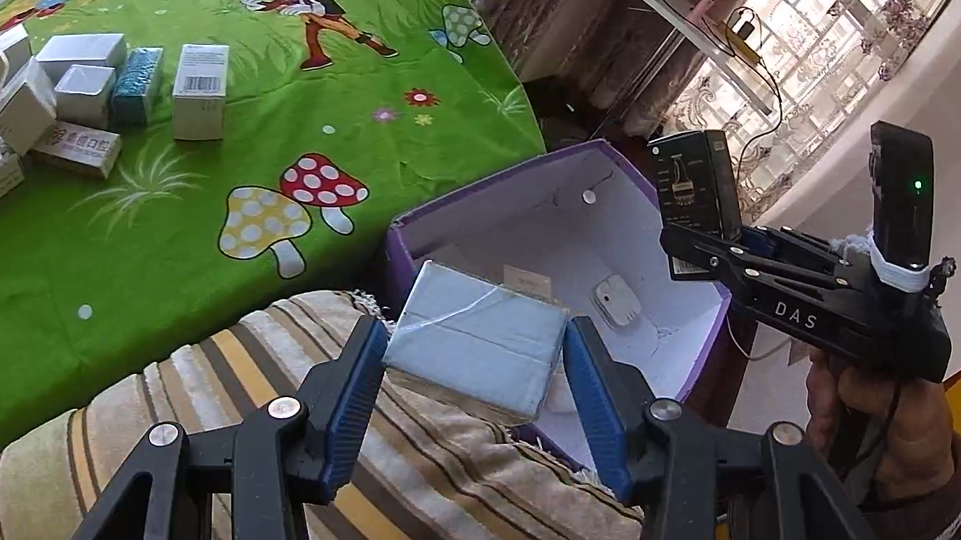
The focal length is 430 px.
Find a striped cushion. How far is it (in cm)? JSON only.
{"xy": [452, 491], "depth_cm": 13.6}
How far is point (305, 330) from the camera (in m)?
0.192
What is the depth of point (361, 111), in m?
0.356
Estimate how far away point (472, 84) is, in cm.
43.6
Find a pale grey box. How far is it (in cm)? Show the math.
Position in the image: (480, 351)
Opposite edges: (399, 319), (552, 372)
Span in pixels = √((552 − 399)² + (372 − 319)²) = 162 px
Real span ≈ 4.4 cm
Depth = focal length × real span ÷ span in pixels = 430 × 4.4 ÷ 162 = 11.7 cm
